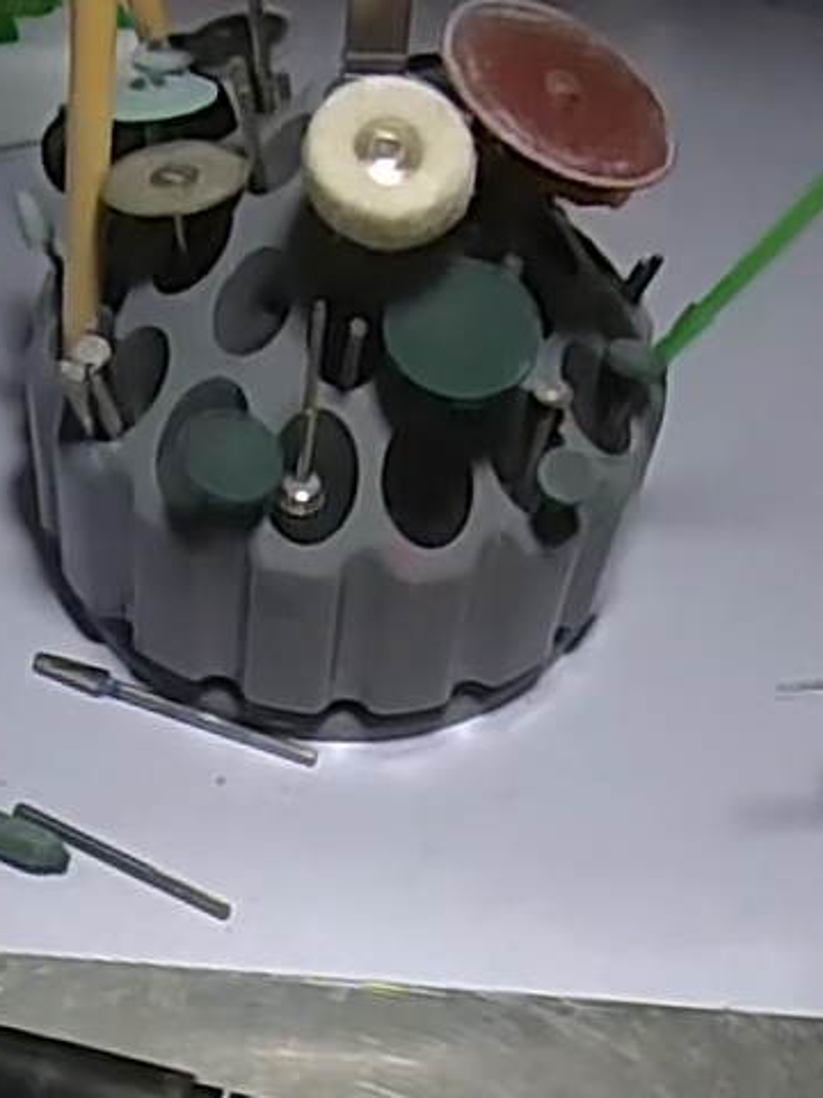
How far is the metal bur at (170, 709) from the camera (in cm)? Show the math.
Opposite edges: (32, 659), (316, 755)
True size ≈ 4.9 cm
Apparent size = sqrt((316 - 32)^2 + (755 - 659)^2) = 300 px
Focal length ≈ 1480 px
Distance = focal length * true size / apparent size = 1480 * 4.9 / 300 = 24.2 cm
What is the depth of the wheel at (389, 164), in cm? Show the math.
Opposite edges: (389, 75), (389, 252)
True size ≈ 2.3 cm
Apparent size = 252 - 75 = 177 px
Distance = focal length * true size / apparent size = 1480 * 2.3 / 177 = 19.2 cm
